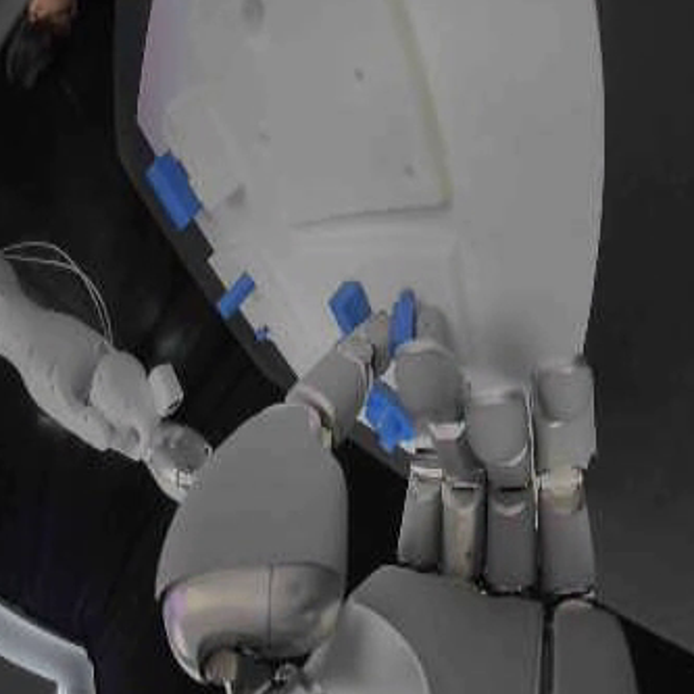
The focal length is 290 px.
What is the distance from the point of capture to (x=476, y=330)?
0.396ft

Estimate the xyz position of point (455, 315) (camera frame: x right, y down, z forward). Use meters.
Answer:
(0.047, -0.012, 0.118)

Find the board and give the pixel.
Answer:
(430,76)

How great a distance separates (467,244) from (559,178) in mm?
41

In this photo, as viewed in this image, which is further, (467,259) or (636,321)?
(467,259)

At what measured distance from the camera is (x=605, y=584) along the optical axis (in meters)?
0.156

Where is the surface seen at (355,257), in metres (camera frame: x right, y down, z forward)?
(0.004, -0.037, 0.144)

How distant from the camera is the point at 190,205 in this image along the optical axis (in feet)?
0.812

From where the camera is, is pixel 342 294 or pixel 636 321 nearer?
pixel 636 321

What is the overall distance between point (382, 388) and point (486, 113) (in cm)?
17.4

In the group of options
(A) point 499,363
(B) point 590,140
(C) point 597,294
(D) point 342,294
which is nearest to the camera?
(B) point 590,140

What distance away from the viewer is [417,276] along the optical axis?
120mm

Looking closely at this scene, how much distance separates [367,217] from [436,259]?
3.9 centimetres

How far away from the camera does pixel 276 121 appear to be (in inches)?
4.70

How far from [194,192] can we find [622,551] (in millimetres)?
450

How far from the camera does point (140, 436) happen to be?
323mm

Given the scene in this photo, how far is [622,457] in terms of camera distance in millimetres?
91

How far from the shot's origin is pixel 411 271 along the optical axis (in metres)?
0.121
